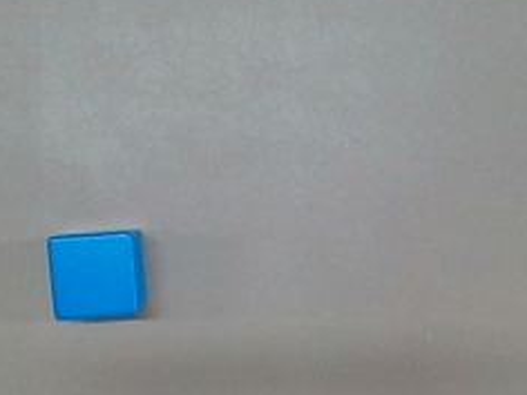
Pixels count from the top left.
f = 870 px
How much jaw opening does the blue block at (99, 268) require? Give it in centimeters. Around 5.4 centimeters, I'd say.
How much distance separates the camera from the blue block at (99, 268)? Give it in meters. It's roughly 0.505 meters from the lens.
